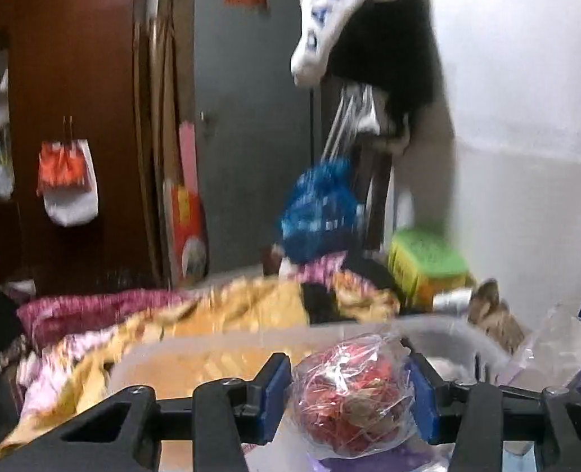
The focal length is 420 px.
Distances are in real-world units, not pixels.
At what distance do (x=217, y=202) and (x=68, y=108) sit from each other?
1085mm

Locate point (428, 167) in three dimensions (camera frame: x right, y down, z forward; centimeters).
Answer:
(44.5, -22.7, 131.3)

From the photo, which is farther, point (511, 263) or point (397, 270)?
point (397, 270)

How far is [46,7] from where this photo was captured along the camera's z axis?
5.768 feet

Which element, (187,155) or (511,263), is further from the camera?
(187,155)

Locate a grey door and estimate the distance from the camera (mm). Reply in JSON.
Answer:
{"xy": [244, 121], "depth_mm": 2503}

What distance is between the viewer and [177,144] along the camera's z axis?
8.189 ft

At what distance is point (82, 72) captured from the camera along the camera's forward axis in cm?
193.1

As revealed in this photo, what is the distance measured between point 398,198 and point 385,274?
0.44m

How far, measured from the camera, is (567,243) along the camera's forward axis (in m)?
0.76

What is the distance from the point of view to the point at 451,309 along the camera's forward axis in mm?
1053

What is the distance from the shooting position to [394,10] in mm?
1155

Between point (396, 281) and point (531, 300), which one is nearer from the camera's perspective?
point (531, 300)

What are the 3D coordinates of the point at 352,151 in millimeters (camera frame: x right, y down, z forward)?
(256, -359, 1752)

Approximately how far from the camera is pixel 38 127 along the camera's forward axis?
76.58 inches

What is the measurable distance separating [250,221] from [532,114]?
2001 mm

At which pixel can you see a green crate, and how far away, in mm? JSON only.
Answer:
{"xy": [427, 263], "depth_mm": 1128}

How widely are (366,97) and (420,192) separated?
14.93 inches

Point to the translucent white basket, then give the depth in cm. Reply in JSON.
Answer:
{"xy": [210, 345], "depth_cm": 30.8}

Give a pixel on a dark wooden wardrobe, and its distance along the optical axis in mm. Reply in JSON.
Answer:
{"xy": [69, 94], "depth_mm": 1944}

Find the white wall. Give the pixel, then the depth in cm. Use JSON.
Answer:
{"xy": [506, 46], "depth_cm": 87.4}

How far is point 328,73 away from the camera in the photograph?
113.2 cm
